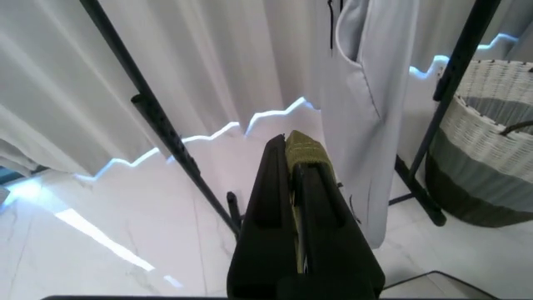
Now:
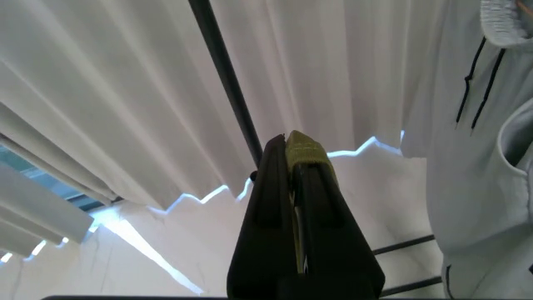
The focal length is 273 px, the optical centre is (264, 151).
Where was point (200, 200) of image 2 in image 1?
[130, 164]
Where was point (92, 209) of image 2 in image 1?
[9, 182]
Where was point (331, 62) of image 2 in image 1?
[250, 15]
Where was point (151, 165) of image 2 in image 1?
[71, 127]
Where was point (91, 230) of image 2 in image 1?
[7, 203]
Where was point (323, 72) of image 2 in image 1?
[243, 25]
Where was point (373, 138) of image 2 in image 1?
[302, 99]
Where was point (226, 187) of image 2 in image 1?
[157, 149]
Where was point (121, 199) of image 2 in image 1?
[43, 169]
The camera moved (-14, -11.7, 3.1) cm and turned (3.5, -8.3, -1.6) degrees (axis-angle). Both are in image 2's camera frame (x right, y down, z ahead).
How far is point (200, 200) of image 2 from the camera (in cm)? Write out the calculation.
Same point in image 1: (130, 164)
Lens distortion: small
Without the rotation = (130, 164) rotated by (-3.5, 8.3, 1.6) degrees = (175, 177)
Shift in x = 175 − 200 = -25 px
Pixels from centre = 175 − 264 = -89 px
Depth = (focal length × move right − pixels from centre × move ahead) / shift = (273 × (-14) − (-89) × 3.1) / (-25) = (-3822 − (-275.9)) / (-25) = -3546.1 / (-25) = 141.8 cm
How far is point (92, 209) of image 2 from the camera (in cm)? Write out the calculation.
Same point in image 1: (9, 182)
Lens distortion: small
Without the rotation = (9, 182) rotated by (-3.5, 8.3, 1.6) degrees = (72, 189)
Shift in x = 72 − 92 = -20 px
Pixels from centre = 72 − 264 = -192 px
Depth = (focal length × move right − pixels from centre × move ahead) / shift = (273 × (-14) − (-192) × 3.1) / (-20) = (-3822 − (-595.2)) / (-20) = -3226.8 / (-20) = 161.3 cm
